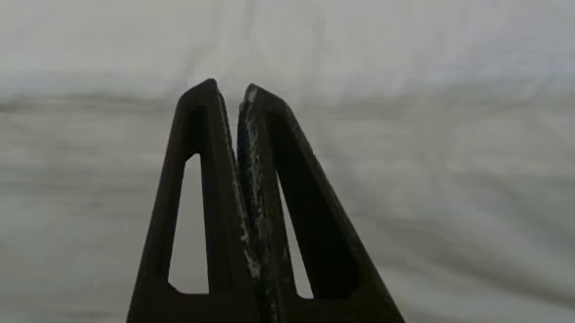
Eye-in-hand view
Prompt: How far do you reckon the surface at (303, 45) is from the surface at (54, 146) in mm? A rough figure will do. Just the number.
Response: 178

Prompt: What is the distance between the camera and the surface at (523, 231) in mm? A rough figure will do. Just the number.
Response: 469

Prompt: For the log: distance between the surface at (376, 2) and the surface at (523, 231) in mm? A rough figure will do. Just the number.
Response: 187

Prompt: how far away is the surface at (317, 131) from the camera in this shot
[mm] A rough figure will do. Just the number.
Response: 416

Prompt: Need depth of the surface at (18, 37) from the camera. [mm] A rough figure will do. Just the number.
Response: 398

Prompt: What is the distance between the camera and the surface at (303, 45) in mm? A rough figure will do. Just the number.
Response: 416

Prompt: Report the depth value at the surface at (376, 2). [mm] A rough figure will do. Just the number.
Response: 440

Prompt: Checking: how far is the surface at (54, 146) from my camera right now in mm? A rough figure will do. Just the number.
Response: 408

